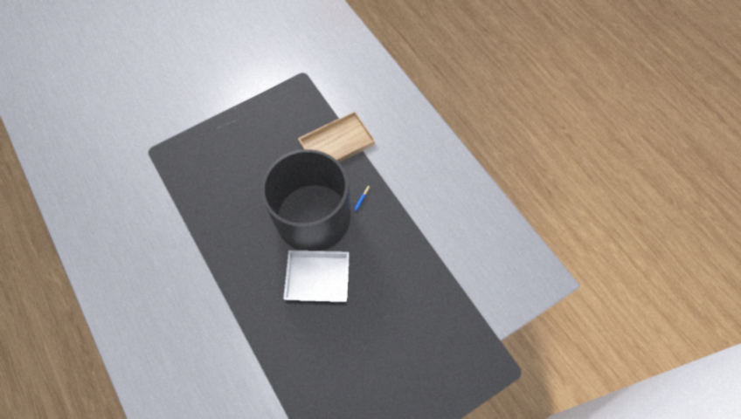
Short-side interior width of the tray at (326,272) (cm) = 7.7 centimeters
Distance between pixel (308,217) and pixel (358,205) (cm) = 8.9 centimeters
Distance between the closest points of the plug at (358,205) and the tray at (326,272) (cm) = 8.5 centimeters
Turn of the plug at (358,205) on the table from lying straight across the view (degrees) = 63 deg
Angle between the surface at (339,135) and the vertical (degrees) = 90 deg
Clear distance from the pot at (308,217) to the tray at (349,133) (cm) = 2.3 centimeters
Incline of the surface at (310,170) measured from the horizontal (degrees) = 89 deg
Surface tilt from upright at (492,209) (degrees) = 90 deg
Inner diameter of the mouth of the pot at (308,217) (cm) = 12.4 centimeters
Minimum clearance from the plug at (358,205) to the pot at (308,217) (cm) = 0.7 centimeters
